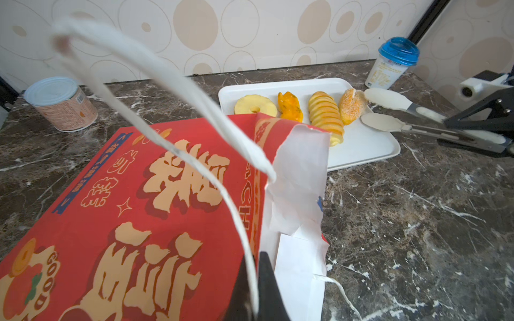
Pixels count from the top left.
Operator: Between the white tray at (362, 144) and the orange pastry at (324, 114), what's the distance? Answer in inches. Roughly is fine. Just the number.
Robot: 4
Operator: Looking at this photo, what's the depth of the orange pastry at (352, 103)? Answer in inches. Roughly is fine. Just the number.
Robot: 16
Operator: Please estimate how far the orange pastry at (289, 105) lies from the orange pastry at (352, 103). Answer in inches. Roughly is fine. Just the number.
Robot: 6
